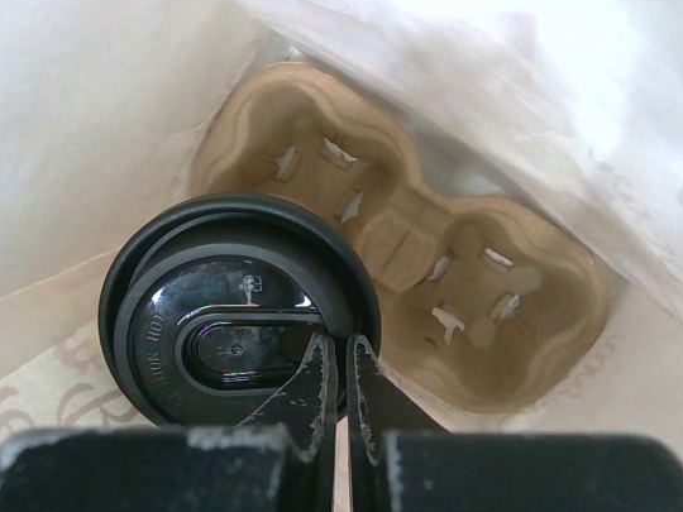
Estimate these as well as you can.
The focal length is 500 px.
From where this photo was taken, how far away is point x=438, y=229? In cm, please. 25.9 cm
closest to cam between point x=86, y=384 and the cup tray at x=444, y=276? Point x=86, y=384
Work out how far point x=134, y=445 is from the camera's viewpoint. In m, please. 0.034 m
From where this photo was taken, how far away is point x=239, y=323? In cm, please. 14.1 cm
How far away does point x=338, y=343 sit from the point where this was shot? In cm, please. 13.9 cm
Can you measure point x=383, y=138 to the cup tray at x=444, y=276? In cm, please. 9.0 cm
